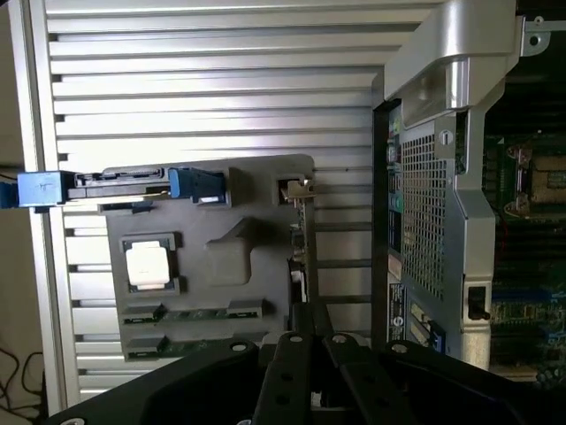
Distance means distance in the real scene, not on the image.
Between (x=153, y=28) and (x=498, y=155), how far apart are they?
0.37 m

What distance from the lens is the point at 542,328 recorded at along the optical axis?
1.158ft

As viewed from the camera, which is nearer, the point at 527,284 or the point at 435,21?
the point at 435,21

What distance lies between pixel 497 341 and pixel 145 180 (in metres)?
0.37

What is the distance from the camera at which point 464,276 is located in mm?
197

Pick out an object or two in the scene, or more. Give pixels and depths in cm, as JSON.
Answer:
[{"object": "holder", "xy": [230, 257], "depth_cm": 22.2}, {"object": "gpu", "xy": [299, 235], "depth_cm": 29.9}]

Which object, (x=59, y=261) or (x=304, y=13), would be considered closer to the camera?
(x=304, y=13)

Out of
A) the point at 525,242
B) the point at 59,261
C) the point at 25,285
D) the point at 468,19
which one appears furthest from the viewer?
the point at 25,285

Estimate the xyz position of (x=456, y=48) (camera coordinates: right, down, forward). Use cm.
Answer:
(9.4, -9.1, 18.6)

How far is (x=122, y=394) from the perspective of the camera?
0.08 m

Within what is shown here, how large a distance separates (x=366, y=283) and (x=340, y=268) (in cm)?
3.2

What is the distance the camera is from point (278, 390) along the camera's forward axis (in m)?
0.08

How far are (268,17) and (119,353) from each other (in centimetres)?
39.5

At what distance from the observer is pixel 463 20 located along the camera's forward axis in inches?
7.19

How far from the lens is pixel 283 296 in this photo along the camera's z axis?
369 mm

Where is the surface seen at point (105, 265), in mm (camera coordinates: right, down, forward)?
(-193, 53, 378)

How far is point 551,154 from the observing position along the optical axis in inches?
13.13

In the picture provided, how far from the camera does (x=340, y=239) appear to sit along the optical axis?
0.37m
